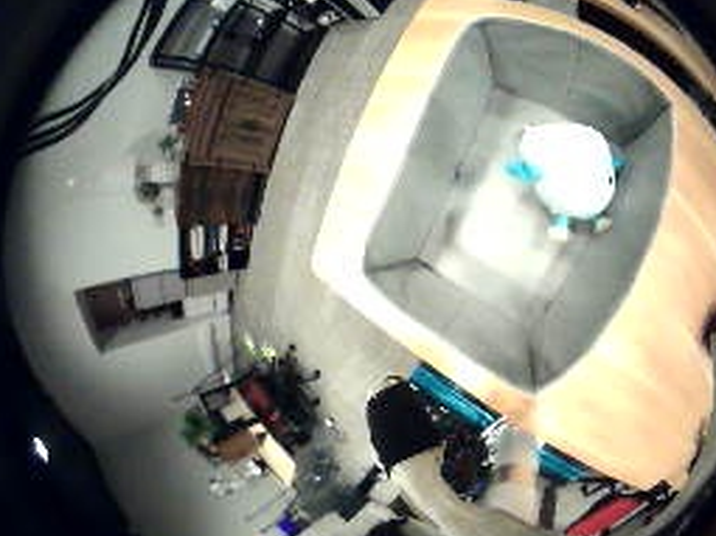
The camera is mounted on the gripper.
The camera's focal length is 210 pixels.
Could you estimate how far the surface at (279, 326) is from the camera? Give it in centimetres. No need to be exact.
Looks like 227 cm.
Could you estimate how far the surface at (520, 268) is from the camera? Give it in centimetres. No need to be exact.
Looks like 25 cm.
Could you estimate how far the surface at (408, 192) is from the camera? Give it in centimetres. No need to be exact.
Looks like 22 cm.
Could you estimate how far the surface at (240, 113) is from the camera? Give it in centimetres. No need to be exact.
Looks like 141 cm.
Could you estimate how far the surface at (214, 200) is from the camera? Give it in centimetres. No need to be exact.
Looks like 176 cm.
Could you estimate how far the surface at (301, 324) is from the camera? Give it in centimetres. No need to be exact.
Looks like 197 cm.
